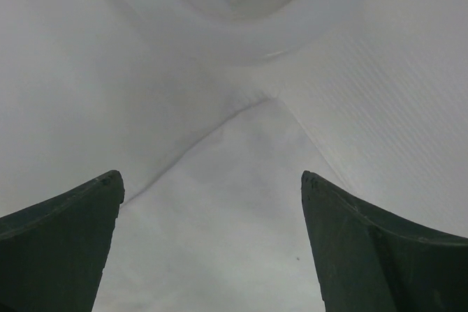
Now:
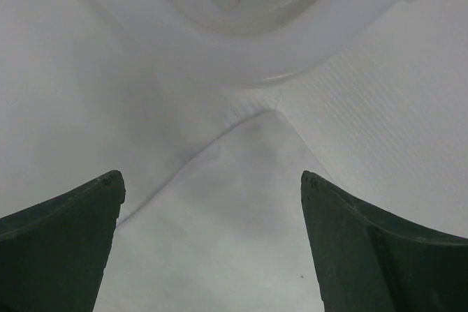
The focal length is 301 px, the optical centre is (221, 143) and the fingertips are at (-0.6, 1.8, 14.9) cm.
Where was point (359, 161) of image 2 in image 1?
[357, 151]
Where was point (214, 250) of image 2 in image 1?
[216, 229]
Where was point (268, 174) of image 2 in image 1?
[269, 160]
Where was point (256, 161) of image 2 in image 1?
[258, 147]
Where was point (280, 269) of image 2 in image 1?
[279, 250]
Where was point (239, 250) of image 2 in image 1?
[240, 230]
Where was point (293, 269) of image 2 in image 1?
[291, 251]
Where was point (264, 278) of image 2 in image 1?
[263, 258]
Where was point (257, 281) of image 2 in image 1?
[256, 261]
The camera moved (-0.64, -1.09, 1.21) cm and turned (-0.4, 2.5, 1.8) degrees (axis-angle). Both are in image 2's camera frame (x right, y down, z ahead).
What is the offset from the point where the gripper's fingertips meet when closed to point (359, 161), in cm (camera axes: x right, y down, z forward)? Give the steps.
In image 1: (357, 151)
Lens distortion: small
With the camera's turn undone = (357, 151) rotated by (0.4, -2.5, -1.8) degrees = (342, 145)
Disparity in x = 342 − 359 = -17 px
Pixels from centre = 342 − 221 = 121 px
Depth = (focal length × move right − pixels from centre × move ahead) ÷ disparity = (301 × (-0.64) − 121 × 1.21) ÷ (-17) = (-192.64 − 146.41) ÷ (-17) = -339.05 ÷ (-17) = 19.9 cm
Right of the camera = (x − centre x) × depth ÷ focal length = (359 − 221) × 19.9 ÷ 301 = 9.1 cm
Down from the camera = (y − centre y) × depth ÷ focal length = (161 − 143) × 19.9 ÷ 301 = 1.2 cm
Offset = (right, down, depth) − fingertips = (9.1, 1.2, 19.9) − (-0.6, 1.8, 14.9) = (9.7, -0.6, 5.0) cm
Between the fingers? no
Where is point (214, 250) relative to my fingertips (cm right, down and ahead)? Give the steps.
In image 1: (216, 229)
Lens distortion: small
With the camera's turn undone = (216, 229) rotated by (0.4, -2.5, -1.8) degrees = (206, 227)
Disparity in y = 227 − 250 = -23 px
Pixels from centre = 227 − 143 = 84 px
Depth = (focal length × move down − pixels from centre × move ahead) ÷ disparity = (301 × (-1.09) − 84 × 1.21) ÷ (-23) = (-328.09 − 101.64) ÷ (-23) = -429.73 ÷ (-23) = 18.7 cm
Right of the camera = (x − centre x) × depth ÷ focal length = (214 − 221) × 18.7 ÷ 301 = -0.4 cm
Down from the camera = (y − centre y) × depth ÷ focal length = (250 − 143) × 18.7 ÷ 301 = 6.6 cm
Offset = (right, down, depth) − fingertips = (-0.4, 6.6, 18.7) − (-0.6, 1.8, 14.9) = (0.2, 4.8, 3.8) cm
Between the fingers? no
